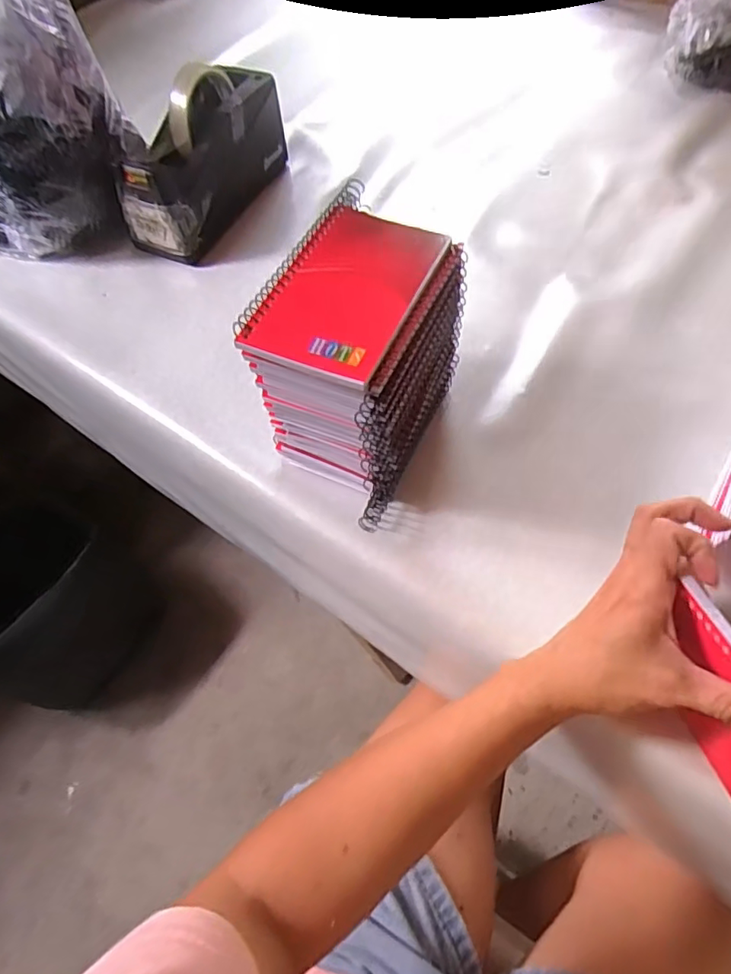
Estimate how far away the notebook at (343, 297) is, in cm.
32.8
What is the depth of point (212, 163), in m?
0.524
